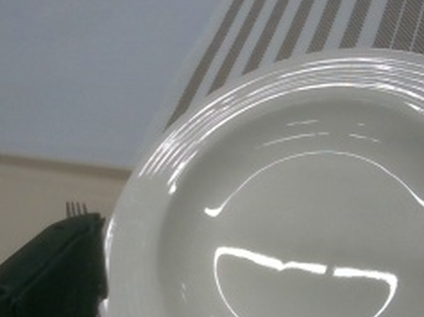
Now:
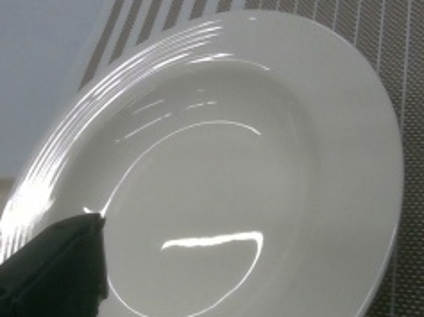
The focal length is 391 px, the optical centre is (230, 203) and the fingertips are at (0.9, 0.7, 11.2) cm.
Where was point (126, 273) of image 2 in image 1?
[236, 278]
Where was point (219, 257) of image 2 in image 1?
[343, 290]
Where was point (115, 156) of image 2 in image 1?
[234, 164]
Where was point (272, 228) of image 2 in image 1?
[410, 272]
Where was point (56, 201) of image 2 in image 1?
[173, 198]
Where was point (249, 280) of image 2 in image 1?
out of view
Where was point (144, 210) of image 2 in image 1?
[260, 223]
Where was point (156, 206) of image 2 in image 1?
[274, 223]
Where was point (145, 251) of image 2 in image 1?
[261, 264]
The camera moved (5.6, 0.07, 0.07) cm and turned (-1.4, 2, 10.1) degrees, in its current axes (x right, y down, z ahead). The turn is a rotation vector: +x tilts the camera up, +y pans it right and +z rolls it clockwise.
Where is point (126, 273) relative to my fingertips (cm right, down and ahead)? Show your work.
Same point in image 1: (236, 278)
Lens distortion: small
Corrected for the turn = (236, 278) rotated by (1.4, -2, -10.1) degrees = (235, 267)
Parallax in x = 235 - 126 = 109 px
Pixels from centre = 235 - 230 = 5 px
Depth = (focal length * move right - pixels from centre * move ahead) / parallax = (391 * 5.6 - 5 * 0.07) / 109 = (2189.6 - 0.35) / 109 = 2189.25 / 109 = 20.1 cm
Right of the camera = (x - centre x) * depth / focal length = (126 - 230) * 20.1 / 391 = -5.3 cm
Down from the camera = (y - centre y) * depth / focal length = (273 - 203) * 20.1 / 391 = 3.6 cm
Offset = (right, down, depth) - fingertips = (-5.3, 3.6, 20.1) - (0.9, 0.7, 11.2) = (-6.2, 2.9, 8.9) cm
Between the fingers? no
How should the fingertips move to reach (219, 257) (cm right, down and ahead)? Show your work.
Same point in image 1: (343, 290)
Lens distortion: small
Corrected for the turn = (343, 290) rotated by (1.4, -2, -10.1) degrees = (340, 260)
Parallax in x = 340 - 219 = 121 px
Pixels from centre = 340 - 230 = 110 px
Depth = (focal length * move right - pixels from centre * move ahead) / parallax = (391 * 5.6 - 110 * 0.07) / 121 = (2189.6 - 7.7) / 121 = 2181.9 / 121 = 18.0 cm
Right of the camera = (x - centre x) * depth / focal length = (219 - 230) * 18.0 / 391 = -0.5 cm
Down from the camera = (y - centre y) * depth / focal length = (257 - 203) * 18.0 / 391 = 2.5 cm
Offset = (right, down, depth) - fingertips = (-0.5, 2.5, 18.0) - (0.9, 0.7, 11.2) = (-1.4, 1.8, 6.8) cm
Between the fingers? no
